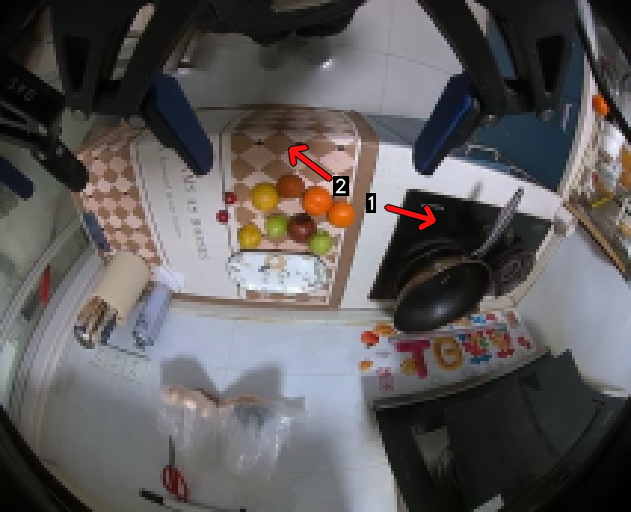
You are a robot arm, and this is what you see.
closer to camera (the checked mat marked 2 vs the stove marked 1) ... the checked mat
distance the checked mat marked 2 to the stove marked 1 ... 404 mm
